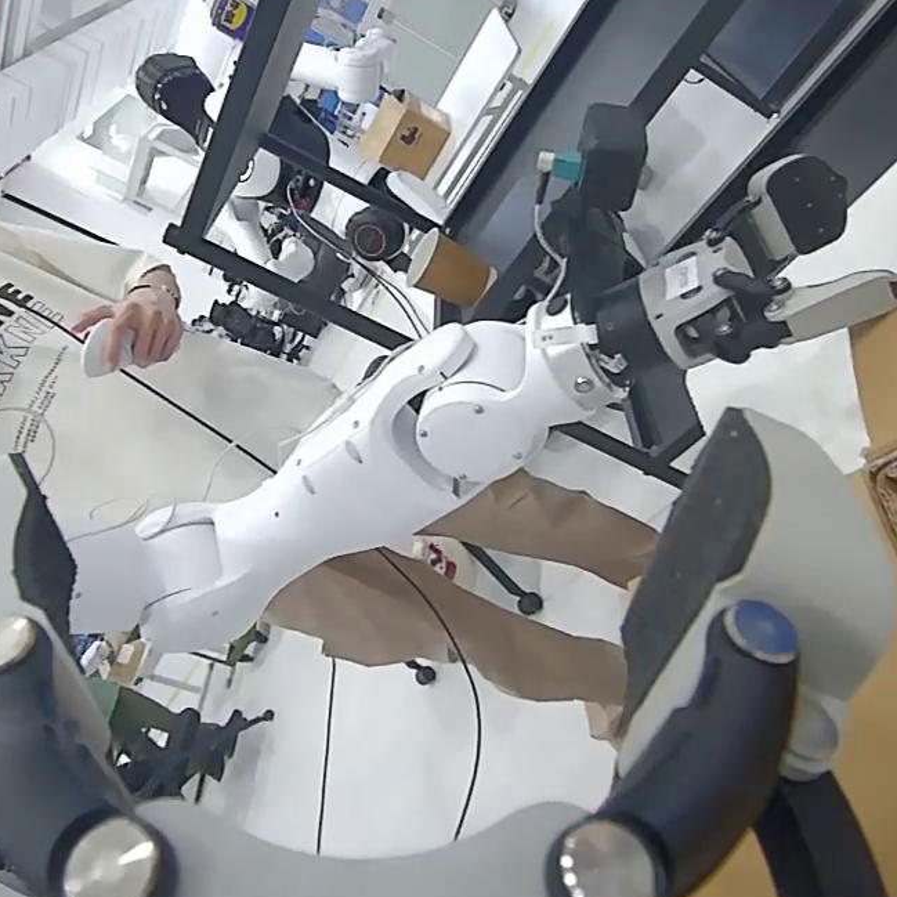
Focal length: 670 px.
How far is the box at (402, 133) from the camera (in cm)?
162.6
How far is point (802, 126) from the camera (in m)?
0.894
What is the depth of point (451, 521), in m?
0.939
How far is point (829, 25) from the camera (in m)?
1.289
